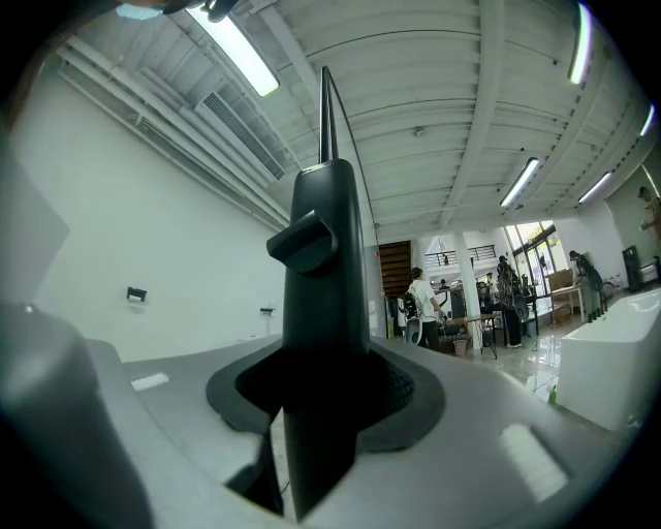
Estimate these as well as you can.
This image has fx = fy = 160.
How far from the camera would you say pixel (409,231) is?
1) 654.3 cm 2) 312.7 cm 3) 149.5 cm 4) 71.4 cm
2
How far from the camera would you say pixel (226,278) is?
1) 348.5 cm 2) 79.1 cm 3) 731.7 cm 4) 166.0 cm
4
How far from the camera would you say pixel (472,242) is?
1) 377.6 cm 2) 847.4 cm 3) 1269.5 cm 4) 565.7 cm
1
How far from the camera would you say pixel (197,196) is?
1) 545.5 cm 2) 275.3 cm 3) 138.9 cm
3
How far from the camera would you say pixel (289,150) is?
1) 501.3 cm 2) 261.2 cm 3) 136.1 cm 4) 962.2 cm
3
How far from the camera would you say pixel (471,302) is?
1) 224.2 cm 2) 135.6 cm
1
